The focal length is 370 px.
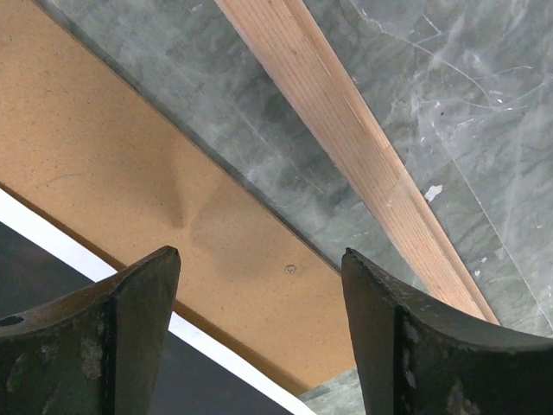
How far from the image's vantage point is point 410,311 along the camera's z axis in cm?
8.3

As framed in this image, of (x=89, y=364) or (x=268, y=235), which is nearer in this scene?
(x=89, y=364)

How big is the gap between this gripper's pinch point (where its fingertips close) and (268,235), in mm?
21

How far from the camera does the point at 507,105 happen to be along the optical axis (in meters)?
0.14

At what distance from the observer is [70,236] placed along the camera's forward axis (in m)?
0.16

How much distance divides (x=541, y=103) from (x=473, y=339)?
0.404ft

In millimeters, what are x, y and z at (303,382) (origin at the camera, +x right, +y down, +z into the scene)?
(17, 108, 229)

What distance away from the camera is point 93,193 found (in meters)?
0.15

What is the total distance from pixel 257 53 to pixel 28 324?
0.336 feet

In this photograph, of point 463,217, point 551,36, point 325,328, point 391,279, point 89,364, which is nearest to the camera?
point 89,364

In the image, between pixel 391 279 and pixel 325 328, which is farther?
pixel 325 328

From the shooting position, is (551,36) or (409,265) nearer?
(551,36)

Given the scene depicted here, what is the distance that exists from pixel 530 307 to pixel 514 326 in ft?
0.05

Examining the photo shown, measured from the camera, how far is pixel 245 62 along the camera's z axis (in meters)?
0.13

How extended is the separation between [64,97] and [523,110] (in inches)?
6.71

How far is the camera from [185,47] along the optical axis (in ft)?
0.41

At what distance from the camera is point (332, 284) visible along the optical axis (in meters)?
0.19

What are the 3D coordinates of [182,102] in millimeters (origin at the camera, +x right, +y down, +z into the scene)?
(-34, -38, 135)

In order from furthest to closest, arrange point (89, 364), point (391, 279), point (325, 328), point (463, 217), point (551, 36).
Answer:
point (325, 328) > point (463, 217) > point (551, 36) > point (391, 279) > point (89, 364)

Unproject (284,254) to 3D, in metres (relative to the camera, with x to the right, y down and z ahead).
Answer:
(0.004, 0.022, 0.175)

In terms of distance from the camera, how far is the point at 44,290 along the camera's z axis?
0.17 metres

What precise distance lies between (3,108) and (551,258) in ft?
0.82

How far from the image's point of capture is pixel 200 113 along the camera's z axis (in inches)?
5.43

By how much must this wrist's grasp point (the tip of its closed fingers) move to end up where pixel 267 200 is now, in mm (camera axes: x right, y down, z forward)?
(3, -22, 11)

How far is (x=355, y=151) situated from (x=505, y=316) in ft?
0.47

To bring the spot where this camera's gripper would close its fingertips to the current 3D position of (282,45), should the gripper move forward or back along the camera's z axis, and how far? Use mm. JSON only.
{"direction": "back", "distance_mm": 23}

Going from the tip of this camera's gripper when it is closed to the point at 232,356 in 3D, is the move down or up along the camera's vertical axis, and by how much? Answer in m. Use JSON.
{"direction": "down", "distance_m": 0.064}
